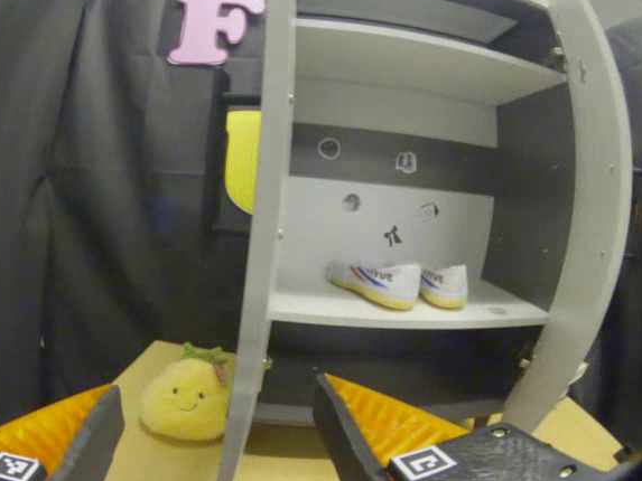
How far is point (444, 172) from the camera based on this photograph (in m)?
0.784

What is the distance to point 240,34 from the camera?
2.973 ft

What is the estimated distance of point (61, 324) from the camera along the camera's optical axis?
2.979 feet

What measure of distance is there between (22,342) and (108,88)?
948 millimetres

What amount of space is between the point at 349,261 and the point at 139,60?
90.9cm

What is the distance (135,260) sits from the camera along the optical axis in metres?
0.932

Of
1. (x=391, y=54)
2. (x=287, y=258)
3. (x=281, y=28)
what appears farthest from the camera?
(x=287, y=258)

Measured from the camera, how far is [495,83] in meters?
0.597

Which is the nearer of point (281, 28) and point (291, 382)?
point (281, 28)

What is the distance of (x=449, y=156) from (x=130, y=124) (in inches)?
34.71

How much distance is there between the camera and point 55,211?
0.870m

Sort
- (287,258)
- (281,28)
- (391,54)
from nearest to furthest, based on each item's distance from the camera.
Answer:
(281,28) → (391,54) → (287,258)

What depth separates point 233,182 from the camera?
36.67 inches

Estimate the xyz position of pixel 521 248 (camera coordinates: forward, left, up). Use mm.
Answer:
(682, -437, -31)

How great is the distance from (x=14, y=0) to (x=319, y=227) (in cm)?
109.9

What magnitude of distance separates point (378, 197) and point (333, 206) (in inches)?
4.04

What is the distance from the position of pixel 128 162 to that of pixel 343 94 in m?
0.640

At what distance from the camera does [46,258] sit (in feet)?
2.821

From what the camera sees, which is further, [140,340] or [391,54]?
[140,340]

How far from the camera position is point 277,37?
19.2 centimetres

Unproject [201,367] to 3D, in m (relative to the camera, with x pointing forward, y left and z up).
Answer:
(0.651, 0.223, -0.297)

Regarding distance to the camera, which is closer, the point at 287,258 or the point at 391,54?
the point at 391,54

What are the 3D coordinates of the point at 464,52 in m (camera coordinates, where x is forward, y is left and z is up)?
(0.481, -0.263, 0.330)
